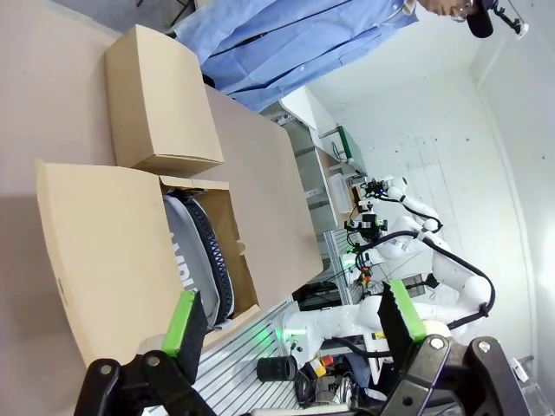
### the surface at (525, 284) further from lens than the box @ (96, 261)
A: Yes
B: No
A: Yes

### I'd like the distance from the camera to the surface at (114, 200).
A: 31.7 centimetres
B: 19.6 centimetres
A: 31.7 centimetres

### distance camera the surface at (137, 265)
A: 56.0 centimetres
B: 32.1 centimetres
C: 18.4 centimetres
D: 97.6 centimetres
B: 32.1 centimetres

